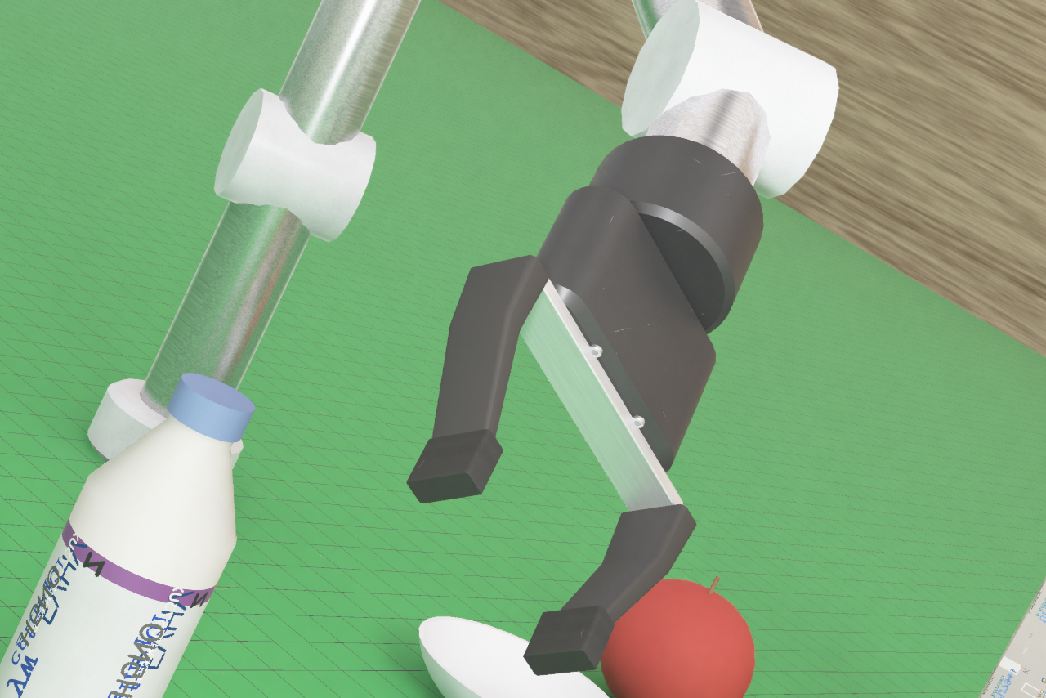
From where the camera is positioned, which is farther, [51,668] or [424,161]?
[424,161]

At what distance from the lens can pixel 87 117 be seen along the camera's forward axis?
7.036 ft

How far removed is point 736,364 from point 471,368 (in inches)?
66.33

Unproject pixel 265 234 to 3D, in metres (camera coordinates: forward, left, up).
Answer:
(1.312, 0.136, 0.060)

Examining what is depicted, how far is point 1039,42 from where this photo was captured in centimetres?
386.0

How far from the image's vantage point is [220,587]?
1.240 meters

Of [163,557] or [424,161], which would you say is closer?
[163,557]

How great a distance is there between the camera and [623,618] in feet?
4.375

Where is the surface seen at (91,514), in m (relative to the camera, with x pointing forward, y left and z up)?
(0.920, 0.159, -0.061)

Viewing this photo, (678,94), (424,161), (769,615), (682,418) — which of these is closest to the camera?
(682,418)

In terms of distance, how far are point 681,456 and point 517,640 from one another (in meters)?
0.715

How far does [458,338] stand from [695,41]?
0.203 metres

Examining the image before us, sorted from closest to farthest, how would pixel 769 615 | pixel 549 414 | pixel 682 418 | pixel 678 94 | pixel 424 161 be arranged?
pixel 682 418
pixel 678 94
pixel 769 615
pixel 549 414
pixel 424 161

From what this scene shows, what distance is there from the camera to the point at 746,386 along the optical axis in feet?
7.924

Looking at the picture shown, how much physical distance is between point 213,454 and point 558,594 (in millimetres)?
595

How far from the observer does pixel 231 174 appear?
1.300 meters

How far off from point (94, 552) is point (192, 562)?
3.6 cm

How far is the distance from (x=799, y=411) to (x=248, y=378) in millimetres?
920

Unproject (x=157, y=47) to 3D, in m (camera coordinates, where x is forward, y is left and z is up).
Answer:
(2.646, 0.388, 0.319)

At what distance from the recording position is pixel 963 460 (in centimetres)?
259.6

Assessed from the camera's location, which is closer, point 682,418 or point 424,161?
point 682,418

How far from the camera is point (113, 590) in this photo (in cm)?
91.6

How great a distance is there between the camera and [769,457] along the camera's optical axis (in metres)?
2.153
